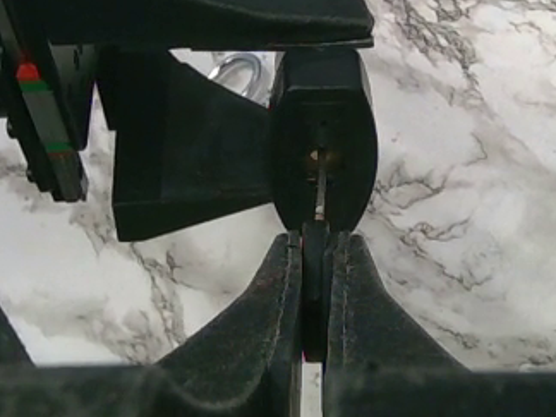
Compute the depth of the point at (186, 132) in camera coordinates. ~22.9 cm
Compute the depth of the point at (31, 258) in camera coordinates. ~47.8 cm
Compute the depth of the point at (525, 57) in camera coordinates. ~34.4 cm
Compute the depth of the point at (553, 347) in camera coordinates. ~27.3 cm
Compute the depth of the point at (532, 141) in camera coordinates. ~32.0 cm
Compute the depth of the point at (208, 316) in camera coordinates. ~37.7 cm
